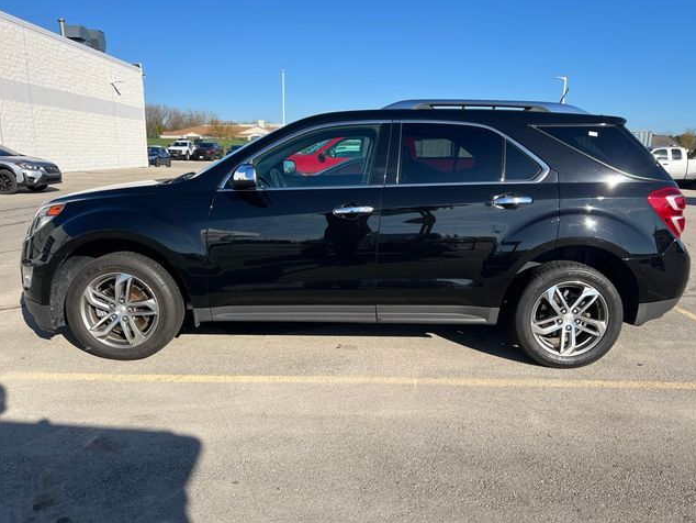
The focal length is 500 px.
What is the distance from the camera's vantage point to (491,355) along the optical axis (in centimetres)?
409

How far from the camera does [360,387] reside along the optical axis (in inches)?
139

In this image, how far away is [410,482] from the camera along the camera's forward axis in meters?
2.54

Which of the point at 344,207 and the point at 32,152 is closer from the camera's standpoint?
the point at 344,207

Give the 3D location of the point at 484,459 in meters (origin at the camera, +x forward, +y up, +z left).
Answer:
(2.74, -1.07, -0.74)

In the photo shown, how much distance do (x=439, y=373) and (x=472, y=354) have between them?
485 mm

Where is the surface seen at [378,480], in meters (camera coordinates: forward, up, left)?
(2.55, -1.11, -0.15)

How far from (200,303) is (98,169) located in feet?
100

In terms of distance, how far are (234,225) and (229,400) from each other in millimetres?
1209

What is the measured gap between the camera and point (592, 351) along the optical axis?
3.79 metres

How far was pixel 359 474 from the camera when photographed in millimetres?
2604

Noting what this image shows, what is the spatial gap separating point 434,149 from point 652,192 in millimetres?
1573

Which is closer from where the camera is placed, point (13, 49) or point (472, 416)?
point (472, 416)

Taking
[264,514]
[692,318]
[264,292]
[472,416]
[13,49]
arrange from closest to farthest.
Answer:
[264,514] → [472,416] → [264,292] → [692,318] → [13,49]

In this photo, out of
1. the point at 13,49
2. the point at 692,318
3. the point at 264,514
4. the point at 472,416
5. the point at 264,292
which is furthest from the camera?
the point at 13,49

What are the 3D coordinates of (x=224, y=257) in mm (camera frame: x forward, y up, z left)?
(3664, 28, 895)

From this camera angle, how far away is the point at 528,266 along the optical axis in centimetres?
377

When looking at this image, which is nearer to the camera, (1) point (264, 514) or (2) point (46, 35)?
(1) point (264, 514)

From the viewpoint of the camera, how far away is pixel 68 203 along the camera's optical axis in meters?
3.78

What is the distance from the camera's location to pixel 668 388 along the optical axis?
11.6ft

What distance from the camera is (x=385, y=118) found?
12.4 ft

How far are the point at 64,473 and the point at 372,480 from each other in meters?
1.57

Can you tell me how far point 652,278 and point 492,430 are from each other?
1.75 m
